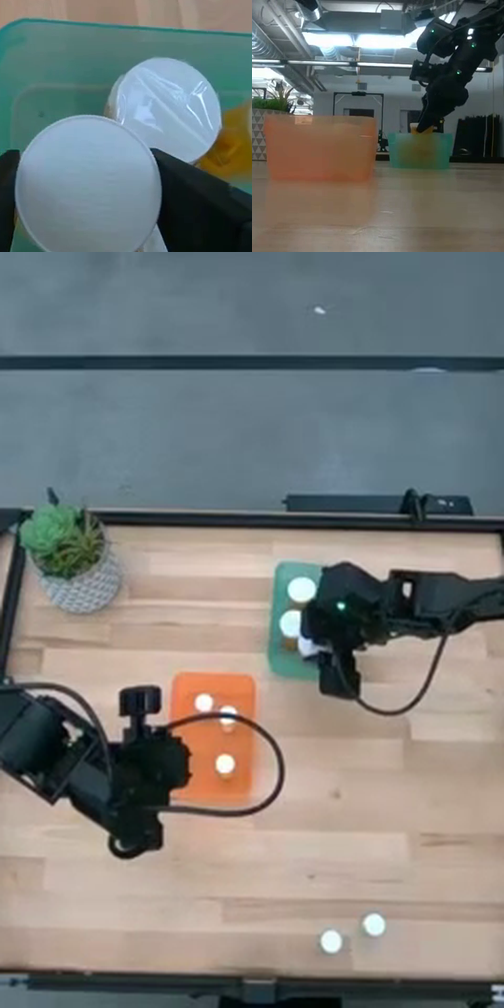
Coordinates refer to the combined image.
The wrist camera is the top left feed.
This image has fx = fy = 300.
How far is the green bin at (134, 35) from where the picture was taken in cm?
14.2

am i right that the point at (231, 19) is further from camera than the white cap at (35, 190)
Yes.

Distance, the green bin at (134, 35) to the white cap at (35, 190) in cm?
8.8

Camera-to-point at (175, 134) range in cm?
12.5

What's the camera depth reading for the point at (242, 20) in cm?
23.9

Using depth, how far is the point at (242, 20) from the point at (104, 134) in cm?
18.8

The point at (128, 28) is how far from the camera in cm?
13.6

